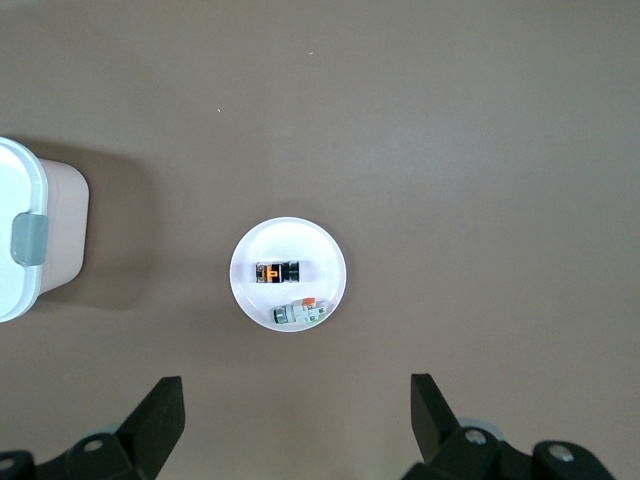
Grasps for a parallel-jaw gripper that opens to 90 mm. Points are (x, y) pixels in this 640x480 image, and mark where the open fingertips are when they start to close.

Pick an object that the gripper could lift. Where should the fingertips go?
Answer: [[278, 255], [280, 285]]

